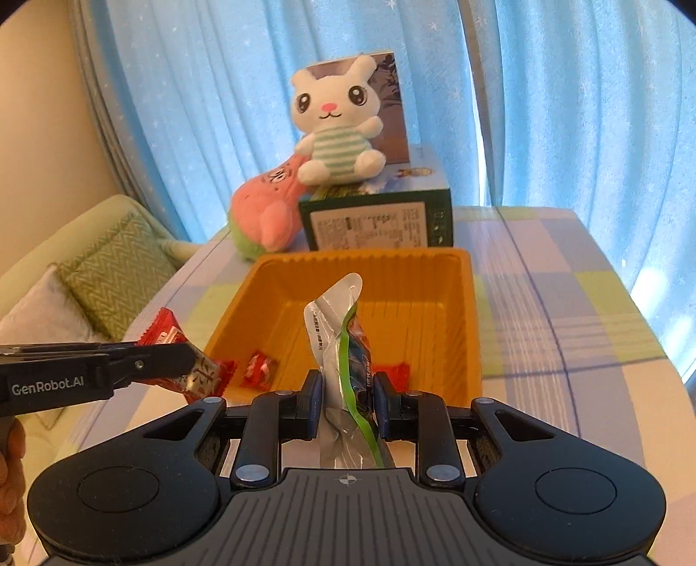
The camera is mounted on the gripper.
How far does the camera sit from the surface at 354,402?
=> Approximately 11.3 cm.
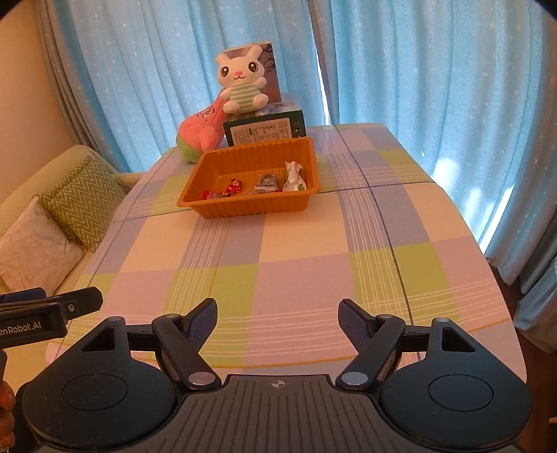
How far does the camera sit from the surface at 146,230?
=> Approximately 53.6 cm.
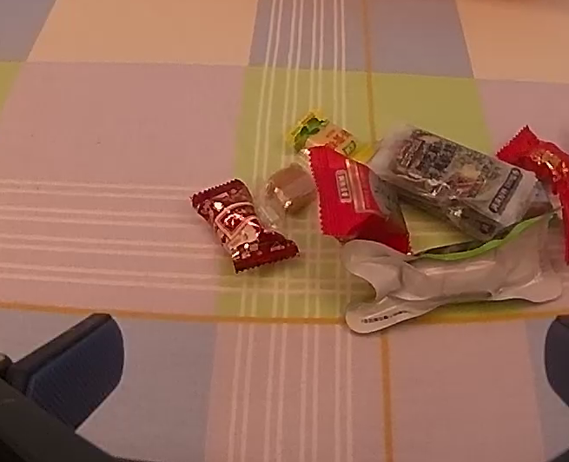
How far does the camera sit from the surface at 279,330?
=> Approximately 29.5 cm.
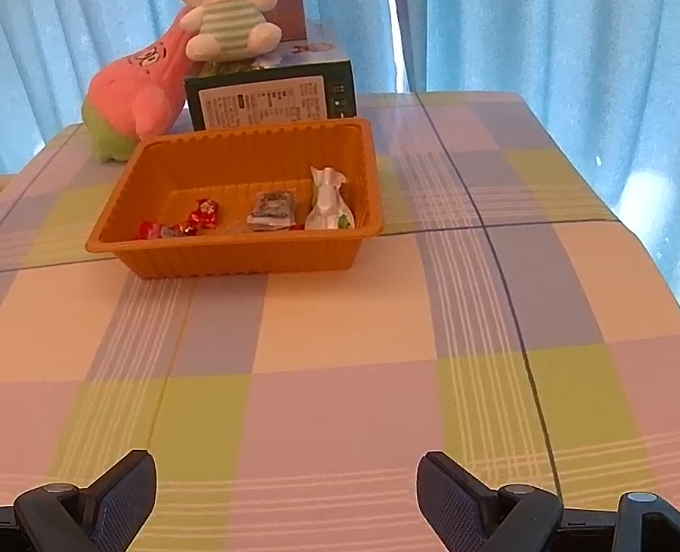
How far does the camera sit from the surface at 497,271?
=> Approximately 51.6 cm.
